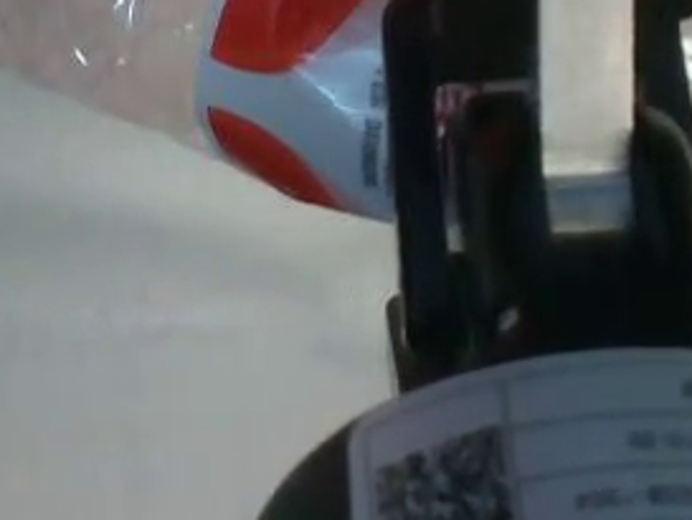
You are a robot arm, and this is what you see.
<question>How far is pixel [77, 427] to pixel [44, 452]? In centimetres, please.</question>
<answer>Roughly 1.8 centimetres</answer>
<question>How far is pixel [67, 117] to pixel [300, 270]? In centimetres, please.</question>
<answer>Roughly 11.7 centimetres</answer>
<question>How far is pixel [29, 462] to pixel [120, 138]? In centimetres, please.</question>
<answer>Roughly 15.2 centimetres</answer>
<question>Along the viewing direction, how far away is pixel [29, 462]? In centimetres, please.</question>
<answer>Roughly 58.9 centimetres</answer>
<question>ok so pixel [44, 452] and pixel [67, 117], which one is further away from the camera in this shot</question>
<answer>Pixel [44, 452]</answer>
